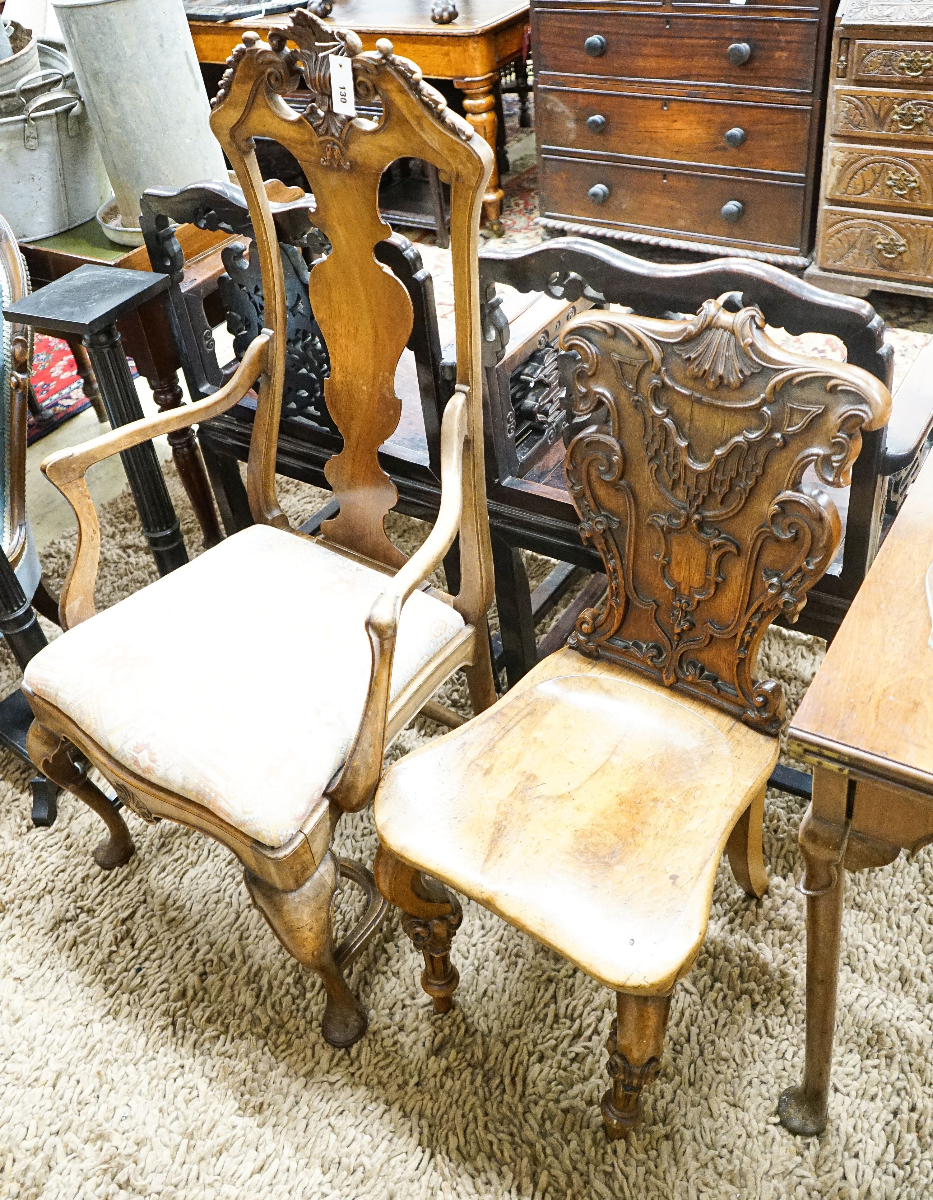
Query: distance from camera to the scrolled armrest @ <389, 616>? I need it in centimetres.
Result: 166.0 centimetres.
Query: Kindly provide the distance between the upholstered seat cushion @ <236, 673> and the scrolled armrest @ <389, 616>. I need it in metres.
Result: 0.264 metres.
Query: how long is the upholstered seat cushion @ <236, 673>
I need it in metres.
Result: 0.510 metres.
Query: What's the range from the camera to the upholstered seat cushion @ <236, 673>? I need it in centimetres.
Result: 182.7 centimetres.
